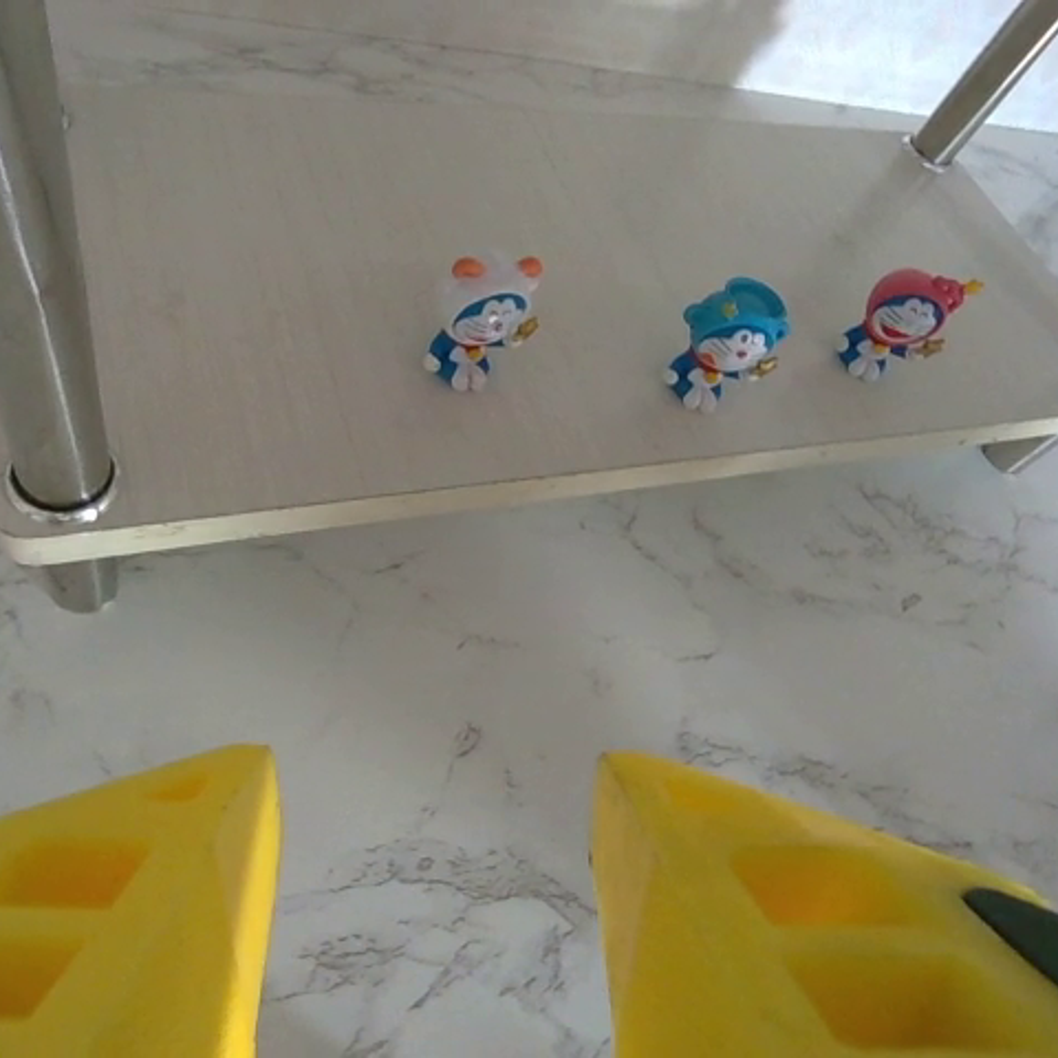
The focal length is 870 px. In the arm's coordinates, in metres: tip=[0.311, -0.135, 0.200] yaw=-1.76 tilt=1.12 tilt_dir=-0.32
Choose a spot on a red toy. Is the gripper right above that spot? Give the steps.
Red toy: at (904, 322)
Going straight down, the gripper lands at: (266, 972)
Offset right in the picture ≈ 0.210 m
Offset up in the picture ≈ 0.224 m
Picture right, in the arm's axes = (cos(yaw), sin(yaw)) = (cos(-1.76), sin(-1.76)) = (-0.188, -0.982)
Picture up, in the arm's axes = (-sin(yaw), cos(yaw)) = (0.982, -0.188)
Move = offset right · picture right + offset up · picture up = 0.210 · (-0.188, -0.982) + 0.224 · (0.982, -0.188) = (0.180, -0.248) m
Goal = tip + move = (0.311, -0.135) + (0.180, -0.248) = (0.491, -0.383) m
Distance to move = √(0.180² + (-0.248)²) = 0.306 m
Lined up (within 0.02 m)? 0.306 ≥ 0.02, so no
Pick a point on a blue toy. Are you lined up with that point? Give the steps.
Blue toy: at (732, 342)
Going straight down, the gripper lands at: (266, 972)
Offset right in the picture ≈ 0.125 m
Offset up in the picture ≈ 0.188 m
Picture right, in the arm's axes = (cos(yaw), sin(yaw)) = (cos(-1.76), sin(-1.76)) = (-0.188, -0.982)
Picture up, in the arm's axes = (-sin(yaw), cos(yaw)) = (0.982, -0.188)
Move = offset right · picture right + offset up · picture up = 0.125 · (-0.188, -0.982) + 0.188 · (0.982, -0.188) = (0.161, -0.158) m
Goal = tip + move = (0.311, -0.135) + (0.161, -0.158) = (0.472, -0.293) m
Distance to move = √(0.161² + (-0.158)²) = 0.226 m
Lined up (within 0.02 m)? 0.226 ≥ 0.02, so no
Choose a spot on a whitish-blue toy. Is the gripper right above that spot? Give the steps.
Whitish-blue toy: at (486, 322)
Going straight down, the gripper lands at: (266, 972)
Offset right in the picture ≈ 0.038 m
Offset up in the picture ≈ 0.174 m
Picture right, in the arm's axes = (cos(yaw), sin(yaw)) = (cos(-1.76), sin(-1.76)) = (-0.188, -0.982)
Picture up, in the arm's axes = (-sin(yaw), cos(yaw)) = (0.982, -0.188)
Move = offset right · picture right + offset up · picture up = 0.038 · (-0.188, -0.982) + 0.174 · (0.982, -0.188) = (0.164, -0.070) m
Goal = tip + move = (0.311, -0.135) + (0.164, -0.070) = (0.475, -0.205) m
Distance to move = √(0.164² + (-0.070)²) = 0.178 m
Lined up (within 0.02 m)? 0.178 ≥ 0.02, so no
